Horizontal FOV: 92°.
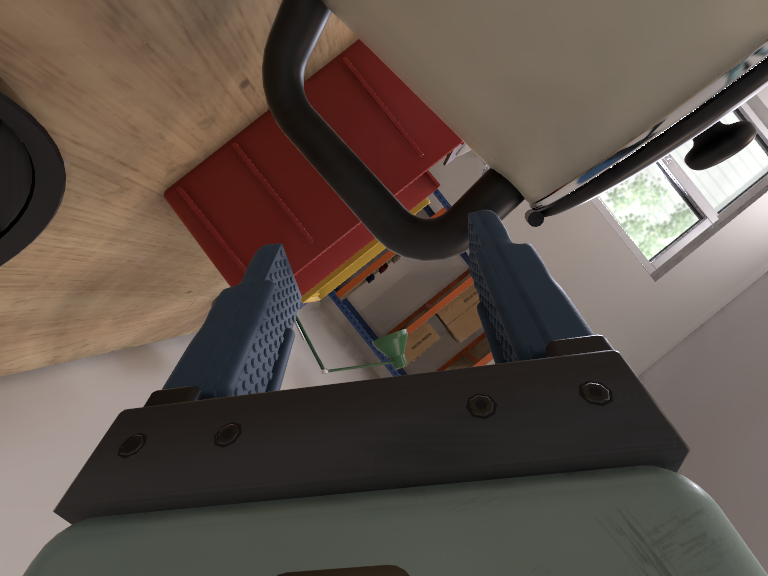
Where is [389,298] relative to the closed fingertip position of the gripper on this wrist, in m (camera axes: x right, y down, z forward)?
(0.042, 0.088, 2.501)

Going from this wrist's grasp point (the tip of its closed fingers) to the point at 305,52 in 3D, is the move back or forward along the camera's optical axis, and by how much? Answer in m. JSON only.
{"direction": "forward", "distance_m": 0.047}

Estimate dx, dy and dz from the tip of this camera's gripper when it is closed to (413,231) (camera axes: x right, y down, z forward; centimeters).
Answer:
(1.8, -1.7, 4.4)

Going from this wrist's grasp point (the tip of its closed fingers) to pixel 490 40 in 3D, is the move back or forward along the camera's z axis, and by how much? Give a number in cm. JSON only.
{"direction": "back", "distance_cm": 2.4}

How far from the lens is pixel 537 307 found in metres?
0.090

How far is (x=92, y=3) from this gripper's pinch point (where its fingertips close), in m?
0.171

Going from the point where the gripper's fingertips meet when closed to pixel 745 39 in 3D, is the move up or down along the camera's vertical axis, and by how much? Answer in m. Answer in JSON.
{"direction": "up", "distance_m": 0.059}

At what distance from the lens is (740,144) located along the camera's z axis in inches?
5.82

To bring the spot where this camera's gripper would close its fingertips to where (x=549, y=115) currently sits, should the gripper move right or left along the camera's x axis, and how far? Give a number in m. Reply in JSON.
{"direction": "right", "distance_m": 0.061}

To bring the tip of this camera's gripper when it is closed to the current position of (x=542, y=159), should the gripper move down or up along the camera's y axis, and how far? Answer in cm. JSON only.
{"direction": "up", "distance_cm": 3.8}

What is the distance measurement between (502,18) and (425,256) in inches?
4.22

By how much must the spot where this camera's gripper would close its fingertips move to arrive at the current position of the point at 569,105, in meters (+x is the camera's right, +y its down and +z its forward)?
(0.066, -0.050, -0.026)

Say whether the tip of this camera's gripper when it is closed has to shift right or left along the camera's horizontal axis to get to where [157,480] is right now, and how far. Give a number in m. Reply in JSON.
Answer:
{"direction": "left", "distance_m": 0.034}

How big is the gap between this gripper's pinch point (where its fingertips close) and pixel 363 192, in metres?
0.061

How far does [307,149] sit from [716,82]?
6.68 inches

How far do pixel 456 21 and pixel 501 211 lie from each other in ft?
0.274

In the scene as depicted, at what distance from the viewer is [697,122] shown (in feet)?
0.375

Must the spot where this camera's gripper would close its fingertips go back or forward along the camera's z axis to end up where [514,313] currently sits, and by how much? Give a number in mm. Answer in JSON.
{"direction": "back", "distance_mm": 61}

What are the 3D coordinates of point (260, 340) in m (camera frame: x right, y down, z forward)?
(-0.038, 0.016, 0.115)

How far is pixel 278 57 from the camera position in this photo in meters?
0.196
